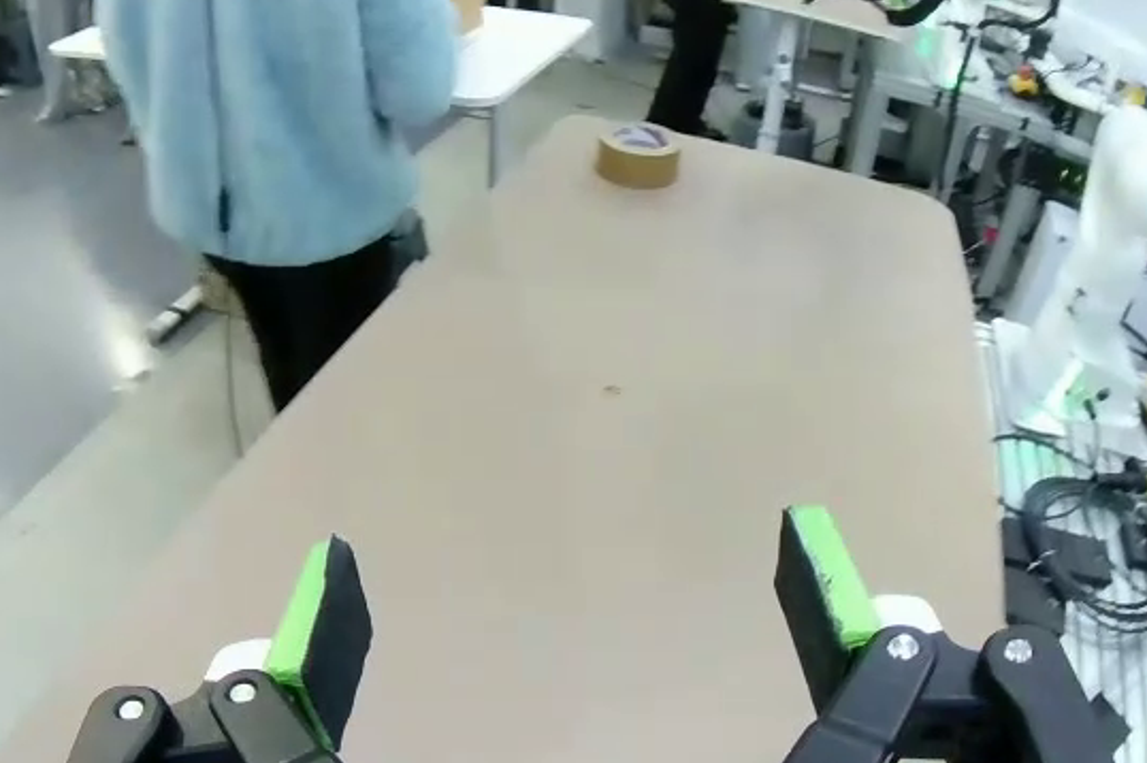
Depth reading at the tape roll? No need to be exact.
Approx. 941 millimetres
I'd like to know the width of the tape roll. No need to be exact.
Approx. 106 millimetres
